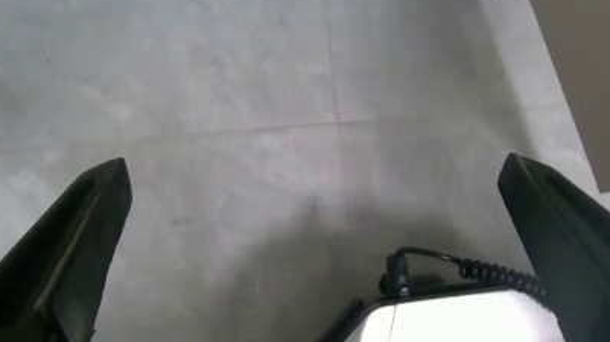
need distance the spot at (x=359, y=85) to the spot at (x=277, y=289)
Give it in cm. About 34.4 cm.
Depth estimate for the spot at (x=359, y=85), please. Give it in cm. About 80.6 cm.
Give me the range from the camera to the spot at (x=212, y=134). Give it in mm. About 767 mm.
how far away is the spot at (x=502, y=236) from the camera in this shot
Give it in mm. About 790 mm.
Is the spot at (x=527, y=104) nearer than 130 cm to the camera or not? Yes.
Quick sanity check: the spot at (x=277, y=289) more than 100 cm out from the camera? No.
